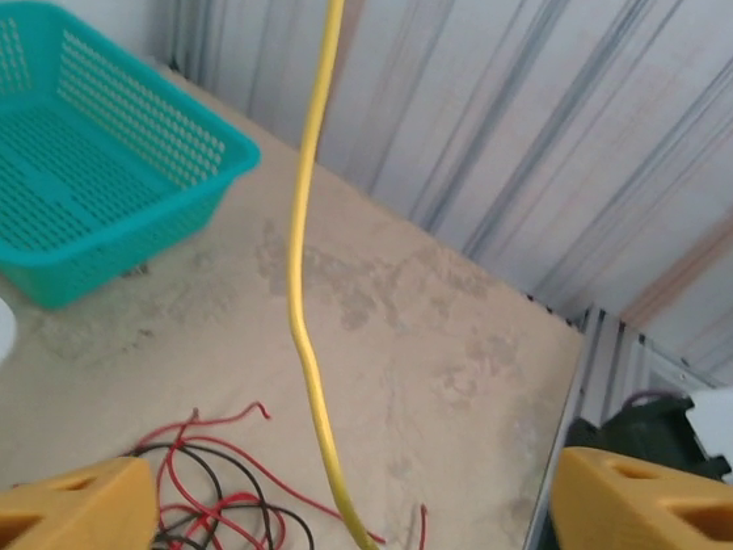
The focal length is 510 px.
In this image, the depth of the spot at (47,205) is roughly 0.500 metres.
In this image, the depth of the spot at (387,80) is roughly 0.689 metres.
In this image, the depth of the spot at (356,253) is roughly 0.618 metres.
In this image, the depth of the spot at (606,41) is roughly 0.557 metres.
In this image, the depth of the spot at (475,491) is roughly 0.454 metres.
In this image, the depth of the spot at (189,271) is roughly 0.512 metres.
